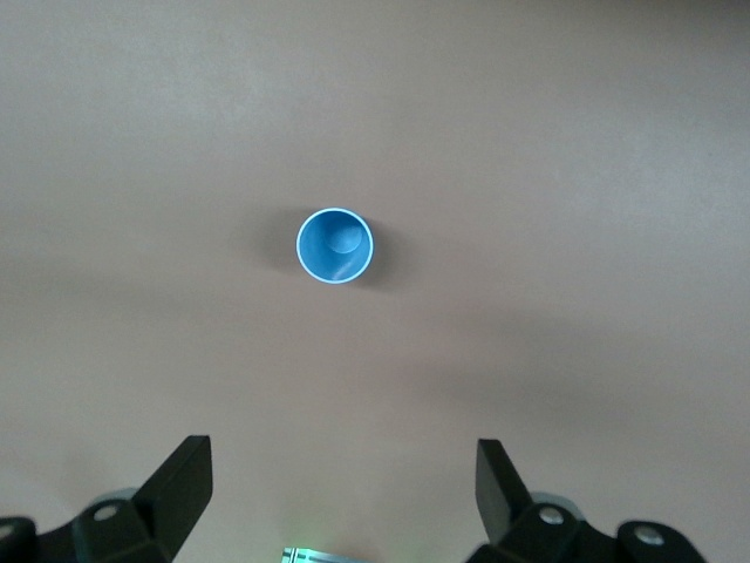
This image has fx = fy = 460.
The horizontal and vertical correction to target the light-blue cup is 4.0 cm left and 6.7 cm up.
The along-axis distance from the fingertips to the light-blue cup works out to 41.6 cm.
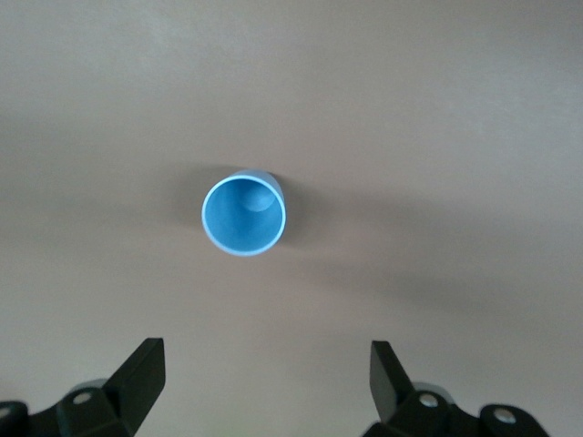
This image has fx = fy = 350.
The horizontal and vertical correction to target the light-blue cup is 4.8 cm left and 4.4 cm up.
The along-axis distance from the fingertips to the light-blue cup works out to 27.8 cm.
